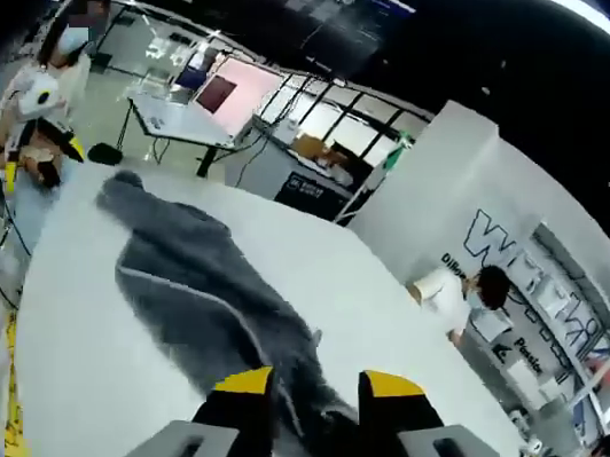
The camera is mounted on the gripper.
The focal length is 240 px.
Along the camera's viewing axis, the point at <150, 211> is 35.7 centimetres out.
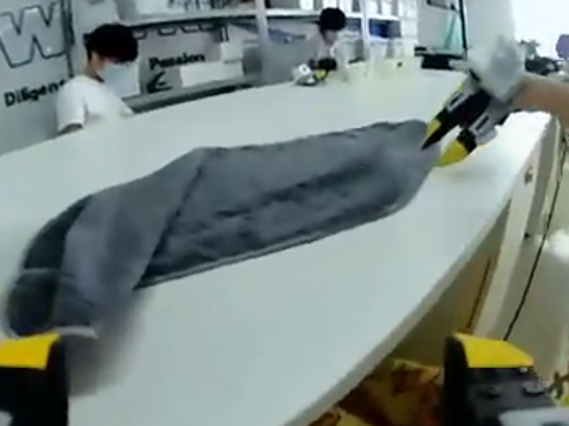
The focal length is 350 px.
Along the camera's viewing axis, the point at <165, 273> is 30.0 centimetres out.
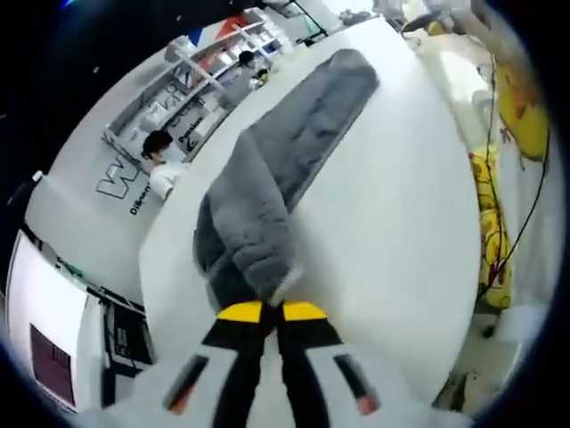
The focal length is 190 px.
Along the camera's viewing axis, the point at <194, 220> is 41.0 centimetres out.
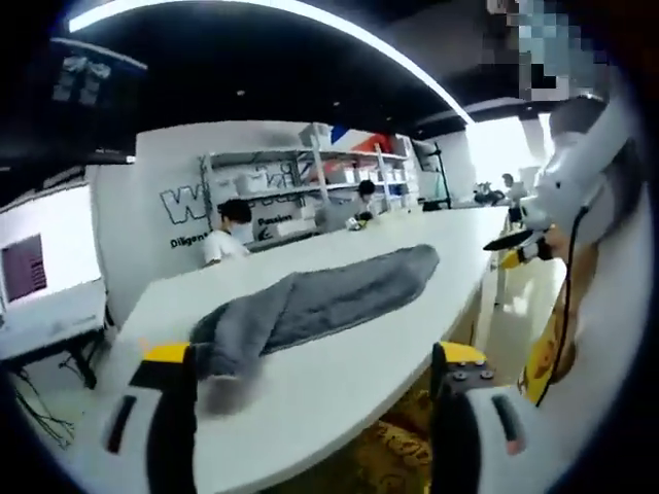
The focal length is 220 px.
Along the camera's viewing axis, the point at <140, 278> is 213.6 centimetres out.
